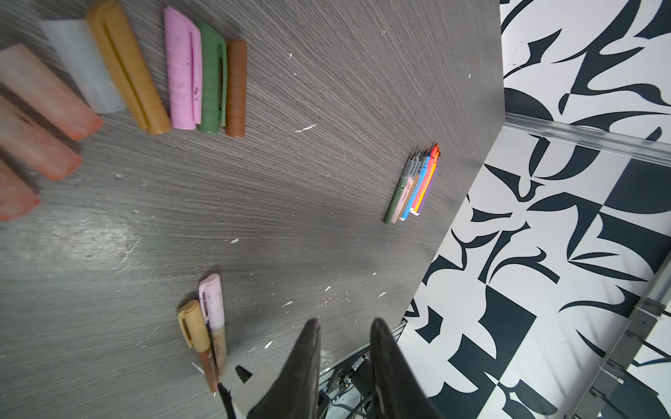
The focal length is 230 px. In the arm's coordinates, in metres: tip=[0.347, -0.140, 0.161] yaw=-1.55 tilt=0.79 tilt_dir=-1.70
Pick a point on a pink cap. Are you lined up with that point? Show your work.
Pink cap: pixel (182, 34)
Going straight down, the gripper lands at: (208, 195)
Offset right in the picture ~ 0.011 m, ignoring height (the point only appears left of the landing spot because of the viewpoint)
Offset up in the picture ~ 0.097 m
Picture right, in the arm's axes = (cos(yaw), sin(yaw)) = (cos(-1.55), sin(-1.55)) = (0.021, -1.000)
Picture up, in the arm's axes = (-sin(yaw), cos(yaw)) = (1.000, 0.021)
Move = offset right * picture right + offset up * picture up = 0.011 * (0.021, -1.000) + 0.097 * (1.000, 0.021) = (0.097, -0.009) m
New position = tip + move = (0.347, -0.140) + (0.097, -0.009) = (0.444, -0.149) m
Distance to move = sqrt(0.097**2 + (-0.009)**2) = 0.097 m
Lined up (within 0.02 m)? 0.097 >= 0.02, so no
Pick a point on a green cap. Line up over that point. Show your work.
Green cap: pixel (213, 119)
Going straight down, the gripper lands at: (208, 195)
Offset right in the picture ~ 0.014 m
Offset up in the picture ~ 0.053 m
Picture right, in the arm's axes = (cos(yaw), sin(yaw)) = (cos(-1.55), sin(-1.55)) = (0.021, -1.000)
Picture up, in the arm's axes = (-sin(yaw), cos(yaw)) = (1.000, 0.021)
Move = offset right * picture right + offset up * picture up = 0.014 * (0.021, -1.000) + 0.053 * (1.000, 0.021) = (0.053, -0.013) m
New position = tip + move = (0.347, -0.140) + (0.053, -0.013) = (0.400, -0.153) m
Distance to move = sqrt(0.053**2 + (-0.013)**2) = 0.055 m
Lined up to begin with (within 0.02 m)? 0.055 >= 0.02, so no
